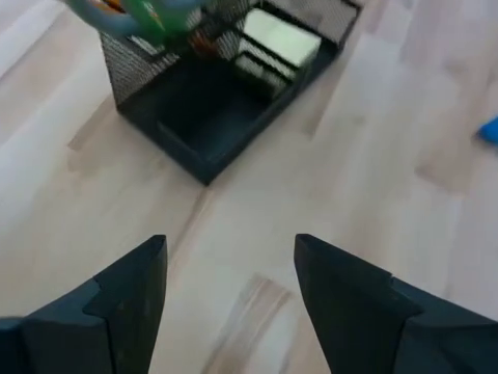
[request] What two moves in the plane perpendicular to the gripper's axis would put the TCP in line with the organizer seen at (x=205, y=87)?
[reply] 0.7cm left; 3.9cm up.
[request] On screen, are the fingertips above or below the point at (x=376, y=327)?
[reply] Above.
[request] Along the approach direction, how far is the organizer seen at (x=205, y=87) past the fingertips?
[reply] 21.8cm.
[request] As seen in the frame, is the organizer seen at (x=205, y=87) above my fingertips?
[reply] Yes.
